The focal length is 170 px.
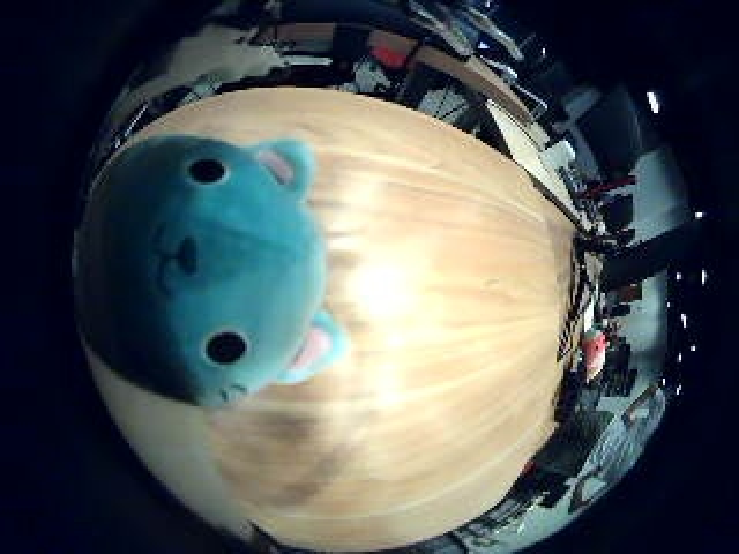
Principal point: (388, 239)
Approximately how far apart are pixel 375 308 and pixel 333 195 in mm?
78

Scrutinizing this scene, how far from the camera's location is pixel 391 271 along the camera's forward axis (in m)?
0.111

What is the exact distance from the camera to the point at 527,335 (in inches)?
5.74

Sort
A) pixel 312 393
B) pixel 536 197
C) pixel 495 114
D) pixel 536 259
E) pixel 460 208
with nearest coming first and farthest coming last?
1. pixel 312 393
2. pixel 460 208
3. pixel 536 259
4. pixel 536 197
5. pixel 495 114

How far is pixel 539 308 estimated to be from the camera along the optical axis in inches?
6.40

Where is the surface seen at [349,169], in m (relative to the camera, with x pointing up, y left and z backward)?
(0.063, 0.027, -0.117)

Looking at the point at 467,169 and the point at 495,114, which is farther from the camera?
the point at 495,114

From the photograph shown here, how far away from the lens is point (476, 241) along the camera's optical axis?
0.143 m

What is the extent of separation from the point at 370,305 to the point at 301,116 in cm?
16.4

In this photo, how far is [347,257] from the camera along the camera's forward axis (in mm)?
103

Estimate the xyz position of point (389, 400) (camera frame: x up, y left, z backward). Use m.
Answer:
(-0.092, -0.002, -0.091)

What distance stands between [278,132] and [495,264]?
0.720ft

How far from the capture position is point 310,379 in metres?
0.080

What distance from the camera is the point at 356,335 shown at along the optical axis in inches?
3.74

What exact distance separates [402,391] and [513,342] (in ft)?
0.404

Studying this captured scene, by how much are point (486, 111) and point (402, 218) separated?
551 millimetres

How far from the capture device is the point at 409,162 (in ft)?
0.453

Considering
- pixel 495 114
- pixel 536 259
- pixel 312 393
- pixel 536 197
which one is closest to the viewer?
pixel 312 393

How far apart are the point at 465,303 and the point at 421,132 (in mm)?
170

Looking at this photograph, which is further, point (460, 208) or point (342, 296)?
point (460, 208)

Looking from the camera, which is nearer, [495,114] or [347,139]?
[347,139]

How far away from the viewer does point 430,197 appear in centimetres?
13.6

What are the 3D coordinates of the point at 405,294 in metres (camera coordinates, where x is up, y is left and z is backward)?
(-0.025, -0.012, -0.111)
